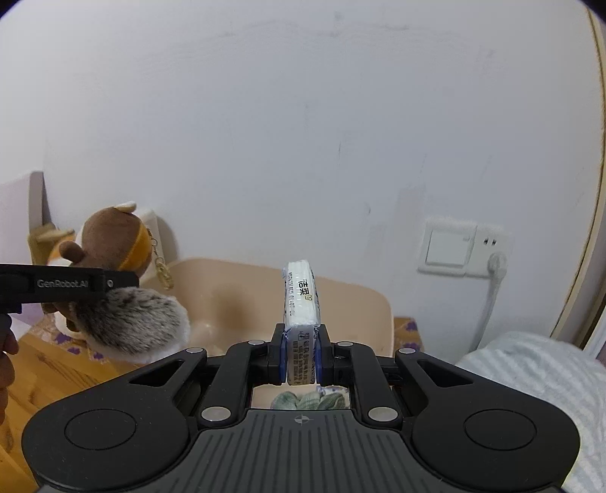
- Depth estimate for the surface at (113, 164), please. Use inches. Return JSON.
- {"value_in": 16.0}
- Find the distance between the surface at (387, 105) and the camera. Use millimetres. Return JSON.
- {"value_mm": 331}
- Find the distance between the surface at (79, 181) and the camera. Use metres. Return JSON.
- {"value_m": 0.426}
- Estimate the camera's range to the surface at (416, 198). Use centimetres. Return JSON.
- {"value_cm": 38.4}
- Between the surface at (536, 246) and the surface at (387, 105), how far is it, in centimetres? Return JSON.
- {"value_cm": 36.2}
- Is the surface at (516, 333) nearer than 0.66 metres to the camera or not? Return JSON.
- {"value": true}
